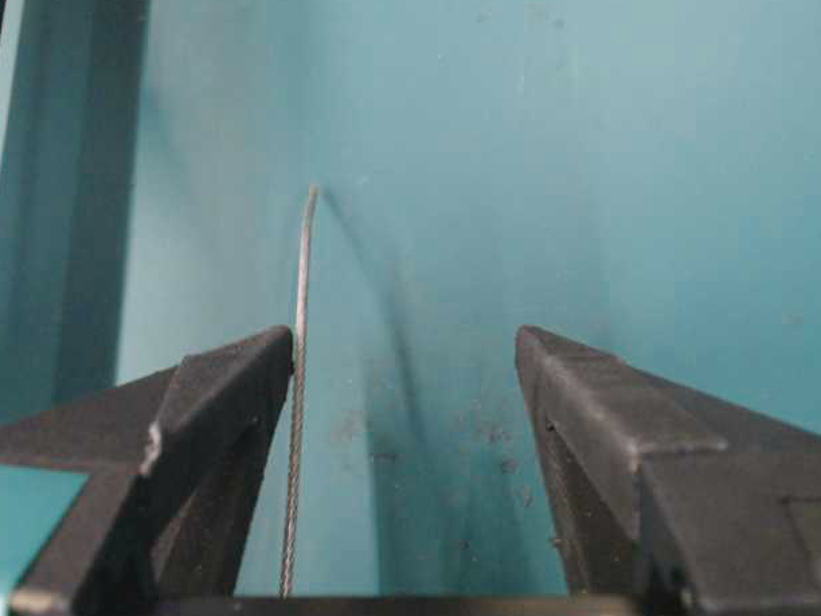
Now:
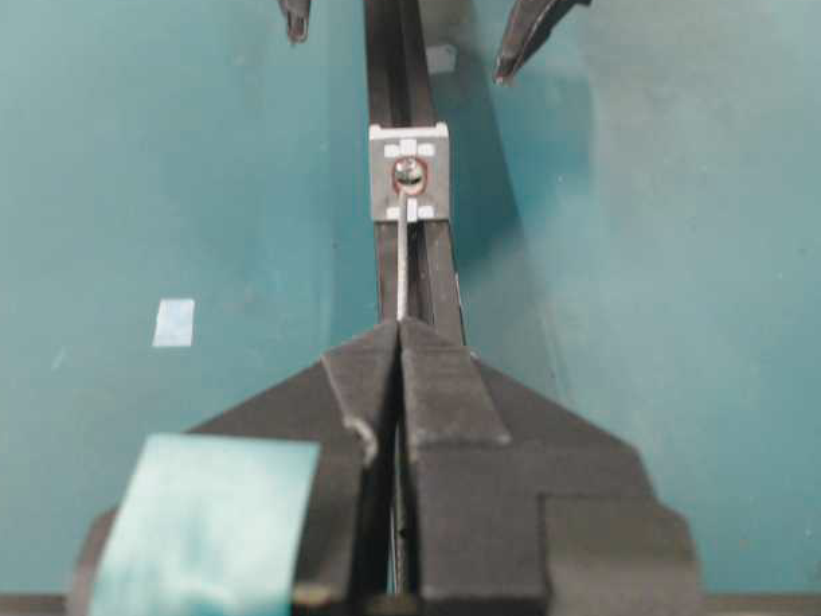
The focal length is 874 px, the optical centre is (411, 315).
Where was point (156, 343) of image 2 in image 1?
out of view
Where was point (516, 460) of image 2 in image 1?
on the gripper
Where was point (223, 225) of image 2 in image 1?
out of view
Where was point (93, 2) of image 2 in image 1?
out of view
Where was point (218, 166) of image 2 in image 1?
out of view
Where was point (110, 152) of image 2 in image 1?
out of view
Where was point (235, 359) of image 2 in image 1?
out of view
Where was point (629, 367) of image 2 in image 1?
[220, 177]
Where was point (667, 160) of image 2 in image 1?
out of view
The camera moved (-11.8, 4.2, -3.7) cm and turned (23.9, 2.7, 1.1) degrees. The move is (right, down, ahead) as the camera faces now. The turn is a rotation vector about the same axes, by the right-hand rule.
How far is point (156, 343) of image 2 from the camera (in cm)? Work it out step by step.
In image 1: out of view, so can't triangulate
Depth ≈ 24.9 cm
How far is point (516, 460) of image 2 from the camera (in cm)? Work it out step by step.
In image 1: it moves with the camera, so can't triangulate
Depth ≈ 8.9 cm
